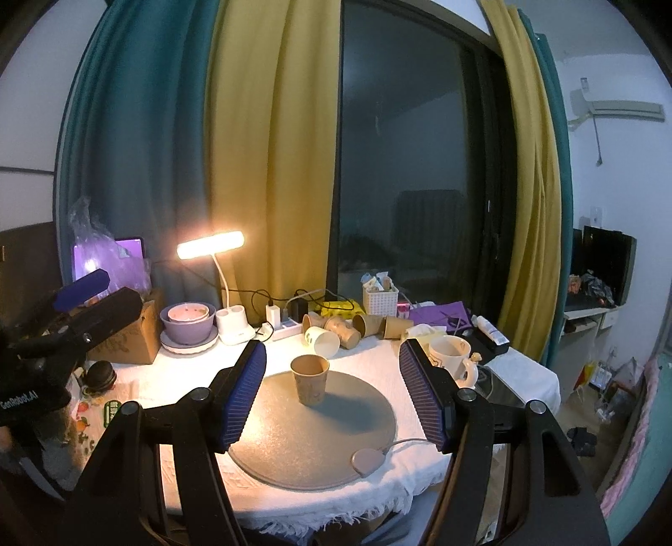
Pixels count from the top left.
### Find the depth of the spot at (510, 173).
The distance from the camera to the spot at (510, 173) is 96.9 cm.

### Along the viewing direction, how far away is the spot at (457, 218)?
From the viewpoint of this photo, the spot at (457, 218) is 117.4 cm away.

### Which one's nearer, the spot at (498, 251) or the spot at (195, 404)?
Of the spot at (498, 251) and the spot at (195, 404), the camera is closer to the spot at (195, 404).

### Tell me the distance from the viewpoint to the spot at (497, 253).
The z-distance from the camera to the spot at (497, 253) is 107.3 cm.

### What's the distance to the spot at (512, 299) from the camera position?
The depth at the spot at (512, 299) is 103.6 cm.

### In this picture, how far from the camera is the spot at (439, 311)?
From the lens, the spot at (439, 311) is about 79.5 cm away.

### Distance between the spot at (195, 404) and the spot at (497, 253) please
The distance separating the spot at (195, 404) and the spot at (497, 253) is roughly 132.1 cm.

